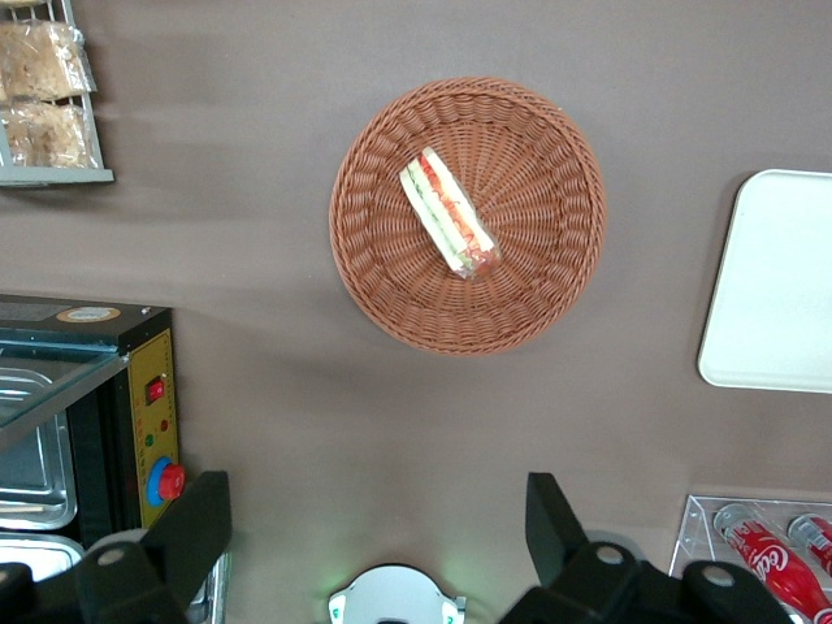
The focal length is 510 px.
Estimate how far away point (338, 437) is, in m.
0.666
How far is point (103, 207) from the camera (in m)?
0.587
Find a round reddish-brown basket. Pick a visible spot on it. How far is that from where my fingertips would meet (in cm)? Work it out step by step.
Where the fingertips would meet: at (382, 480), depth: about 16.3 cm
Round reddish-brown basket: at (545, 259), depth: about 58.4 cm
Ahead = object depth - fingertip depth = 58.4 - 16.3 = 42.1 cm
Right of the fingertips: about 15.8 cm
Down from the fingertips: about -12.1 cm
Total distance = sqrt(ahead^2 + right^2 + down^2) = sqrt(42.1^2 + 15.8^2 + (-12.1)^2) = 46.6 cm
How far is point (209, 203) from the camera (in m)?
0.586
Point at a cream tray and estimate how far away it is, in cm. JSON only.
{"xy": [780, 281], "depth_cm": 60.4}
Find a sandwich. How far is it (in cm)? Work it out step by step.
Pixel: (449, 212)
Edge pixels: (423, 227), (468, 200)
Size in pixels = sqrt((468 - 423)^2 + (227 - 200)^2) = 52 px
Actual size: about 5.0 cm
Distance from the camera = focal length * actual size / size in pixels = 510 * 5.0 / 52 = 49.0 cm
